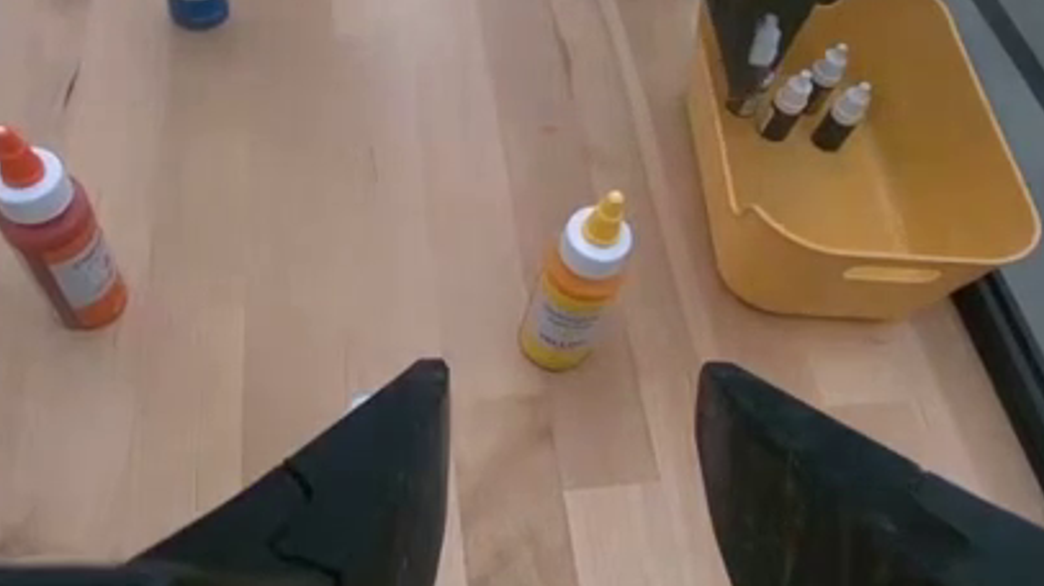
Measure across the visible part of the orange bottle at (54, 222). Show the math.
Real span: about 3.4 cm
Opposite edges: (15, 249), (88, 201)
Span in the image = sqrt((88 - 15)^2 + (249 - 201)^2) = 87 px
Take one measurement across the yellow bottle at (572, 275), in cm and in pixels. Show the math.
Real span: about 3.1 cm
Opposite edges: (546, 263), (613, 294)
Span in the image = sqrt((613 - 546)^2 + (294 - 263)^2) = 74 px
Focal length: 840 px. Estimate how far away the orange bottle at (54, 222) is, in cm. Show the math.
Depth = focal length * real span / span in the image = 840 * 3.4 / 87 = 32.8 cm
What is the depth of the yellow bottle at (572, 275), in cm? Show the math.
Depth = focal length * real span / span in the image = 840 * 3.1 / 74 = 35.2 cm
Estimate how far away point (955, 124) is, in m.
0.436
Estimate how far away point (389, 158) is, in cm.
46.4
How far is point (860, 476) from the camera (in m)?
0.072
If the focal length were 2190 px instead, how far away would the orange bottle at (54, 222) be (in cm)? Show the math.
Depth = focal length * real span / span in the image = 2190 * 3.4 / 87 = 85.6 cm
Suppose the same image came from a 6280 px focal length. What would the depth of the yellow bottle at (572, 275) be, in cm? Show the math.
Depth = focal length * real span / span in the image = 6280 * 3.1 / 74 = 263.1 cm
